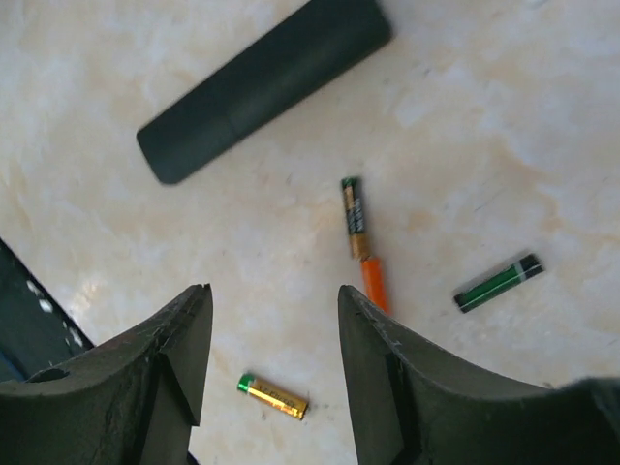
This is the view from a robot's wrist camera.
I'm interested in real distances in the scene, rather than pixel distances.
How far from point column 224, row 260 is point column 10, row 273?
17.2 cm

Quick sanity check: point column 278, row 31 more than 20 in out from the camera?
nope

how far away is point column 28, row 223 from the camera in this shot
28.1 cm

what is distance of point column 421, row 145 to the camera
21.5 cm

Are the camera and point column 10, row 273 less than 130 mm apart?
nope

